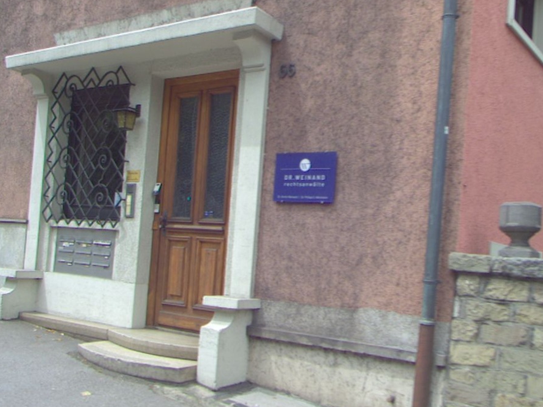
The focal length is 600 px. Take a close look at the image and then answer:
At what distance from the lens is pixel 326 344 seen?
4725 mm

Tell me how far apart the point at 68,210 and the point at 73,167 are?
506mm

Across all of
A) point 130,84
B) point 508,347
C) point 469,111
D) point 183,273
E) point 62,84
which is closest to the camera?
point 508,347

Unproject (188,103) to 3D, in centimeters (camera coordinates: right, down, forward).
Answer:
(-82, -97, 627)

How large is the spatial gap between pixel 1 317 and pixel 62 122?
2210 millimetres

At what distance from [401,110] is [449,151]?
537 millimetres

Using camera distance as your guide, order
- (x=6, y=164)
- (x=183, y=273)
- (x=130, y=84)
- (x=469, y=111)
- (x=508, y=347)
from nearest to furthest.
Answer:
(x=508, y=347) < (x=469, y=111) < (x=183, y=273) < (x=130, y=84) < (x=6, y=164)

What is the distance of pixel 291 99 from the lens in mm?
5270

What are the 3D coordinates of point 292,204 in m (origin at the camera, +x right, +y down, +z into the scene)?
(0.19, 0.01, 5.14)

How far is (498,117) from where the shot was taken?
15.8 ft

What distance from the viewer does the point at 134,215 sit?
622cm

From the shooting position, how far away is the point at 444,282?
4.29m

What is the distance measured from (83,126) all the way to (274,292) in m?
3.41

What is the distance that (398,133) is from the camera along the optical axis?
15.2 feet

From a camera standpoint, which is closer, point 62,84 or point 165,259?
point 165,259

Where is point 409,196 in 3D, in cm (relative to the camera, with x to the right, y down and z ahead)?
(105, -5, 455)

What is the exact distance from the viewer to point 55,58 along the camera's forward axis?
6.64 metres

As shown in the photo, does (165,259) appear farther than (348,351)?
Yes

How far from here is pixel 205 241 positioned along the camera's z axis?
233 inches

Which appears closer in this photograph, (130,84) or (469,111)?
(469,111)

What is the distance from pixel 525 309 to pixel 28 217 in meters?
5.75

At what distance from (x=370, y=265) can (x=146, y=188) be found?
2.68 m

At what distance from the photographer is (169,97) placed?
6.43m
